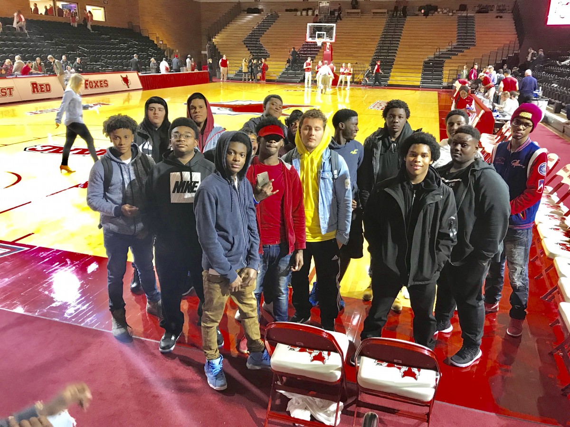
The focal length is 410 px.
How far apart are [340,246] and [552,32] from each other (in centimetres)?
2969

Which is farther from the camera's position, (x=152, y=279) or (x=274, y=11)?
(x=274, y=11)

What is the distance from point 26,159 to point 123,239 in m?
6.54

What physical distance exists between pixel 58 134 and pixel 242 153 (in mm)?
9708

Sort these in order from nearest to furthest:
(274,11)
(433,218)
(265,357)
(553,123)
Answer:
(433,218) < (265,357) < (553,123) < (274,11)

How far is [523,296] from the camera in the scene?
338 centimetres

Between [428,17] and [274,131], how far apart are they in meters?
33.3

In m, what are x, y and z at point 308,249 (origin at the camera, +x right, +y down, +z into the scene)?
(0.18, 0.28, 3.14)

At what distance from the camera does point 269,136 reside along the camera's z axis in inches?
108

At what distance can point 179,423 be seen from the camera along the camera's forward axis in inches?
96.7

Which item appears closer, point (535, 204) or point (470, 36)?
point (535, 204)

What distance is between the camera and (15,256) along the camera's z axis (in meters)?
4.57

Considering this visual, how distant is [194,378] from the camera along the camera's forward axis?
2.84m

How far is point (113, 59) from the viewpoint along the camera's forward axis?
23172 mm

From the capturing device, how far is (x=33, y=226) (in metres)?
5.34

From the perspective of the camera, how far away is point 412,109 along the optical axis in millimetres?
14820

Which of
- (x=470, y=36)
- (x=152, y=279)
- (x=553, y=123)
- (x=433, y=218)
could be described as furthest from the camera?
(x=470, y=36)

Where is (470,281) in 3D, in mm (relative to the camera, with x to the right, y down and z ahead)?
(1253, 462, 2771)

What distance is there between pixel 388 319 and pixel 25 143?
367 inches

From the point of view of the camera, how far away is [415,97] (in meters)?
18.9

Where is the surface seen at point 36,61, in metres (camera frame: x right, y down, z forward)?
(-10.35, -6.32, 17.03)

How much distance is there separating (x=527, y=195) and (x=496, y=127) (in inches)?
347

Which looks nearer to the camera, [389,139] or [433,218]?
[433,218]
